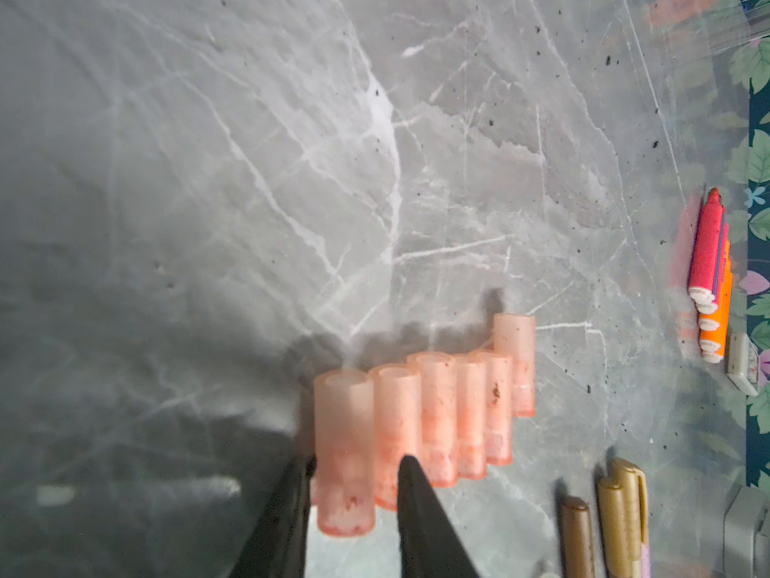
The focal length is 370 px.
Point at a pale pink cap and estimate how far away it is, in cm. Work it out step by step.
Location: (344, 437)
Edges: (316, 453), (373, 452)
Span in pixels = sqrt((373 - 316)^2 + (453 - 452)^2) = 57 px
Physical span ≈ 1.4 cm
Depth = focal length * physical span / span in pixels = 370 * 1.4 / 57 = 9.1 cm
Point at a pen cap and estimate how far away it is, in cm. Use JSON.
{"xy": [611, 492], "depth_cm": 20.5}
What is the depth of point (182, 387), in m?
0.080
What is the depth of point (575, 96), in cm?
19.6
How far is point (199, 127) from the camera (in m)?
0.083
